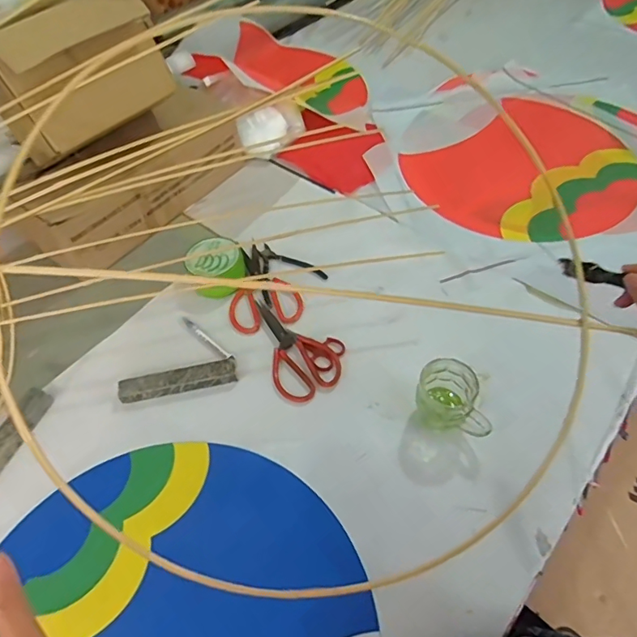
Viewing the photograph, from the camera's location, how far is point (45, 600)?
59.3cm

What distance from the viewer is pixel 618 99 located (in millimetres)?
1346

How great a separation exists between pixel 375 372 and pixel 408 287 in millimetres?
205

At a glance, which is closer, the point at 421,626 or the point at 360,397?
the point at 421,626

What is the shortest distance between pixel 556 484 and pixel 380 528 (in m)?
0.240

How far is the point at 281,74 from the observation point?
139.9cm

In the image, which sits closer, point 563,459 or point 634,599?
point 563,459

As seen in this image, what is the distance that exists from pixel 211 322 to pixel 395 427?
0.358m

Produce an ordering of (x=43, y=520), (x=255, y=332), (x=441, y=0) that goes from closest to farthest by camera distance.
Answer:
1. (x=43, y=520)
2. (x=255, y=332)
3. (x=441, y=0)

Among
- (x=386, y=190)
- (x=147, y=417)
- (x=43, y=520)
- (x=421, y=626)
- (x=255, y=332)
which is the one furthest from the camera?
(x=386, y=190)

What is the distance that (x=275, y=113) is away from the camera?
1107mm

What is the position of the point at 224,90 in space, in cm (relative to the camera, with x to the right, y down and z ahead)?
(-20.8, -50.7, 109.0)

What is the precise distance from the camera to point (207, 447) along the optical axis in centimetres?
71.0

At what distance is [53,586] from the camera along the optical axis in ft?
1.978

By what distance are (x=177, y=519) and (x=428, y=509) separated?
0.339 m

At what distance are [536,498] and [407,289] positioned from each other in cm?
40.3

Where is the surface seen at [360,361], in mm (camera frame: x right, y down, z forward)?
(66, 67, 776)

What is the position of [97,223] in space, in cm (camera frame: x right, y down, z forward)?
(-39.1, -16.8, 86.8)

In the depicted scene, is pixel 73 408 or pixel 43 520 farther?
pixel 73 408

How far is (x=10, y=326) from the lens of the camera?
2.309 ft

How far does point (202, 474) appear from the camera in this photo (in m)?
0.691

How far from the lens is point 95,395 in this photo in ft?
2.500

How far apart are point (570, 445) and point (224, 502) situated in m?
0.480
